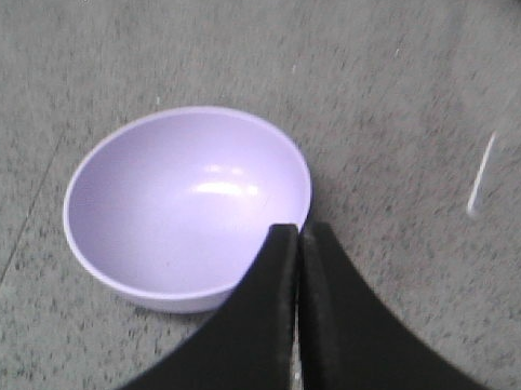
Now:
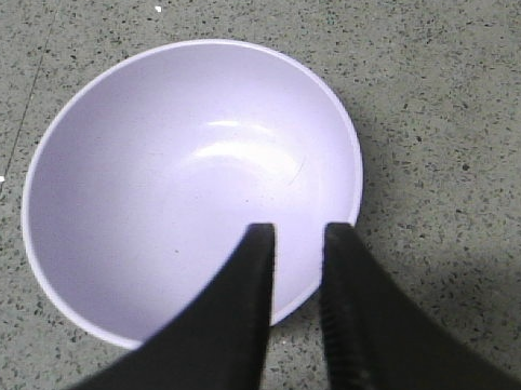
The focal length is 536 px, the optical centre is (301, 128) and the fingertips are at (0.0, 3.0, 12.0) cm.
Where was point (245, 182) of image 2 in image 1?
[223, 215]
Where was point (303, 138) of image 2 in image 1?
[269, 180]
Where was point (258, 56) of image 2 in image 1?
[239, 120]
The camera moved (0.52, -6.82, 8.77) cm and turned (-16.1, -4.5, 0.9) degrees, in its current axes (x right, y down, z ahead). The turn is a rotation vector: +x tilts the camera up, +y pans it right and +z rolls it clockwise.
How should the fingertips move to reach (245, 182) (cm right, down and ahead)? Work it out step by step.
In image 1: (223, 215)
Lens distortion: small
Corrected for the turn = (223, 215) rotated by (16.1, 4.5, -0.9) degrees = (266, 64)
Parallax in y = 64 - 182 = -118 px
Pixels from centre = 64 - 128 = -64 px
Depth = (focal length * move down - pixels from centre * move ahead) / parallax = (536 * (-6.82) - (-64) * 8.77) / (-118) = (-3655.52 - (-561.28)) / (-118) = -3094.24 / (-118) = 26.2 cm
Right of the camera = (x - centre x) * depth / focal length = (245 - 301) * 26.2 / 536 = -2.7 cm
Down from the camera = (y - centre y) * depth / focal length = (182 - 128) * 26.2 / 536 = 2.6 cm
From the fingertips = (right, down, depth) - fingertips = (-2.7, 2.6, 26.2) - (0.0, 3.0, 12.0) = (-2.7, -0.4, 14.2) cm
Would closing now pinch that exact spot? no
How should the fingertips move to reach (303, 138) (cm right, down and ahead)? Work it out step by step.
In image 1: (269, 180)
Lens distortion: small
Corrected for the turn = (269, 180) rotated by (16.1, 4.5, -0.9) degrees = (311, 28)
Parallax in y = 28 - 138 = -110 px
Pixels from centre = 28 - 128 = -100 px
Depth = (focal length * move down - pixels from centre * move ahead) / parallax = (536 * (-6.82) - (-100) * 8.77) / (-110) = (-3655.52 - (-877)) / (-110) = -2778.52 / (-110) = 25.3 cm
Right of the camera = (x - centre x) * depth / focal length = (303 - 301) * 25.3 / 536 = 0.1 cm
Down from the camera = (y - centre y) * depth / focal length = (138 - 128) * 25.3 / 536 = 0.5 cm
From the fingertips = (right, down, depth) - fingertips = (0.1, 0.5, 25.3) - (0.0, 3.0, 12.0) = (0.1, -2.5, 13.3) cm
Would closing now pinch that exact spot? no
